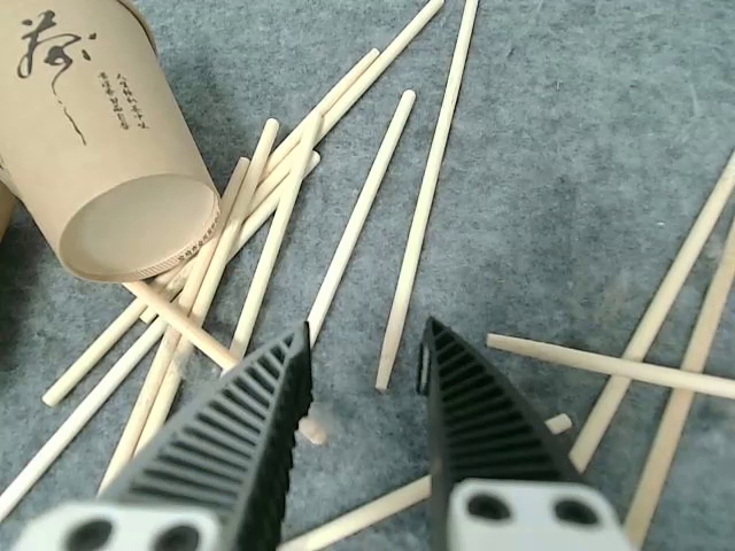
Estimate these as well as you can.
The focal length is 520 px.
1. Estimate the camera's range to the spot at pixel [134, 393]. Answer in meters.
Maybe 0.184 m.
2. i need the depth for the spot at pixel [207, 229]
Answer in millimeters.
The depth is 187 mm.
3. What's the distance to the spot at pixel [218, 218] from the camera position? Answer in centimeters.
Its depth is about 18.7 cm.
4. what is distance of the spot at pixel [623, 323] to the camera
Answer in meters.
Depth: 0.178 m.
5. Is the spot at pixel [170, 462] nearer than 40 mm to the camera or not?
No
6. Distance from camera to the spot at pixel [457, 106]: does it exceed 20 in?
No
